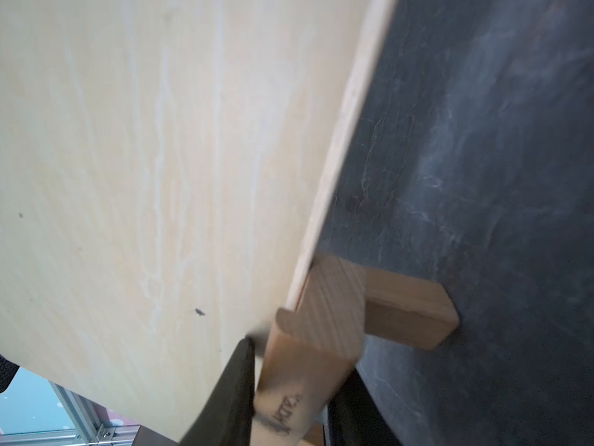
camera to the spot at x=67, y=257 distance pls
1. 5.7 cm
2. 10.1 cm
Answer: 2
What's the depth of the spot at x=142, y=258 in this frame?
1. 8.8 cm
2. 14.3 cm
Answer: 1
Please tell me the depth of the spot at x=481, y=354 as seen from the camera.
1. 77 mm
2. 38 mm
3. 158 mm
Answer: 1
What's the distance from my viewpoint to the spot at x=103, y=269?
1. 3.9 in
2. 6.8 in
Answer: 1
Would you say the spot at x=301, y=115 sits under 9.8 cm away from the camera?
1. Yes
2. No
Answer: 1
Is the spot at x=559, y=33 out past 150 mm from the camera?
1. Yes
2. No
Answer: 2
